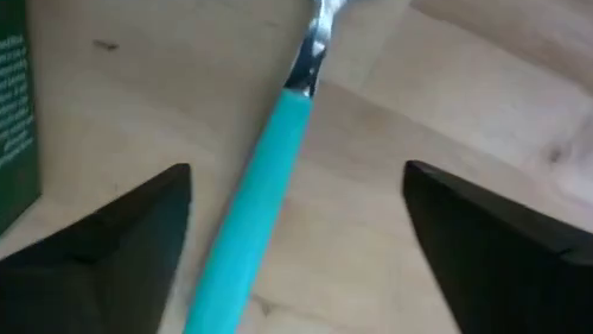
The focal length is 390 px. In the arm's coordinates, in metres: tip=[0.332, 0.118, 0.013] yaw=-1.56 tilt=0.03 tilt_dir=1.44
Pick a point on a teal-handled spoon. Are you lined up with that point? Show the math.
Teal-handled spoon: at (284, 132)
Going straight down, the gripper lands at: (303, 150)
Error right in the image ≈ -0.007 m
Error up in the image ≈ 0.011 m
Image right, in the arm's axes = (cos(yaw), sin(yaw)) = (cos(-1.56), sin(-1.56)) = (0.011, -1.000)
Image up, in the arm's axes = (-sin(yaw), cos(yaw)) = (1.000, 0.011)
Move = error right × image right + error up × image up = -0.007 × (0.011, -1.000) + 0.011 × (1.000, 0.011) = (0.011, 0.007) m
Target = tip + move = (0.332, 0.118) + (0.011, 0.007) = (0.343, 0.125) m
Distance to move = √(0.011² + 0.007²) = 0.013 m
Lined up (within 0.02 m)? 0.013 < 0.02, so yes
